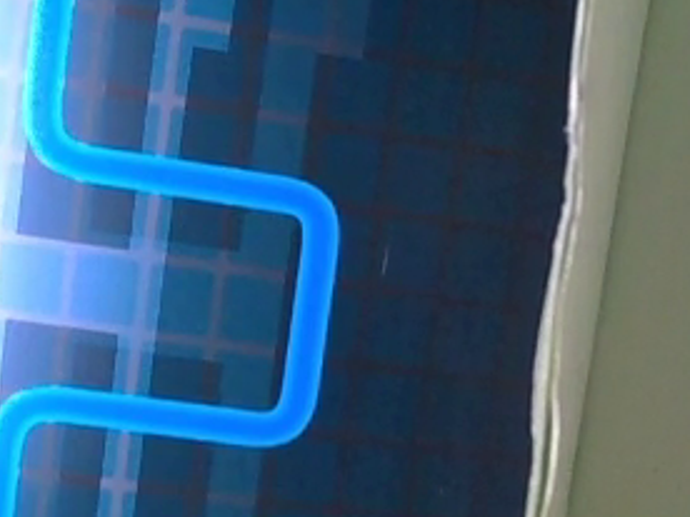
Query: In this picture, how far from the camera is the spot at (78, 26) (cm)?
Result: 49.3
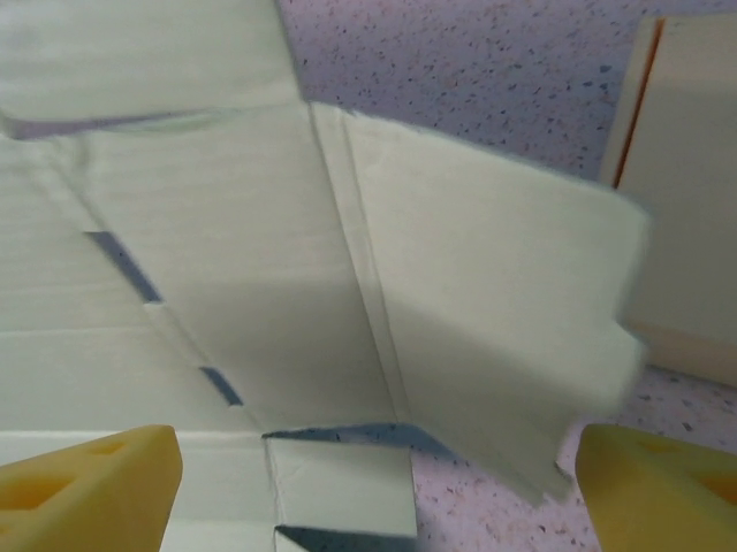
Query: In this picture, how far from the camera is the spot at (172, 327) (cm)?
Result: 10.1
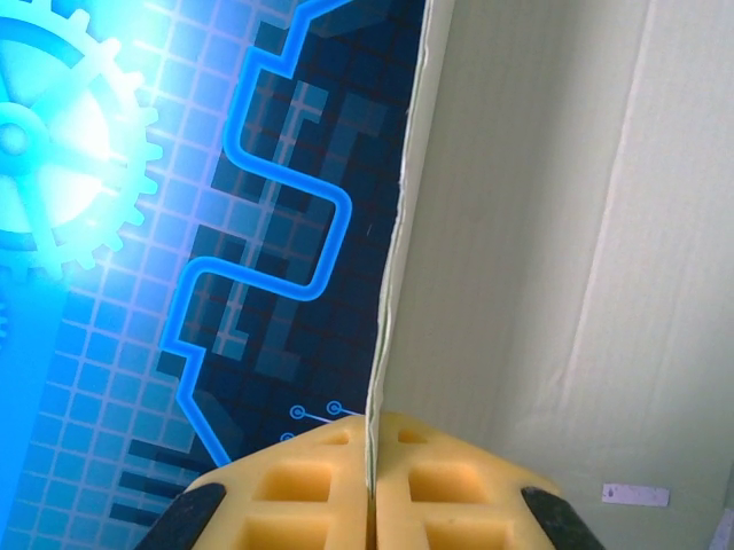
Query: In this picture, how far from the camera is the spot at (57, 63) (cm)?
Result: 43.8
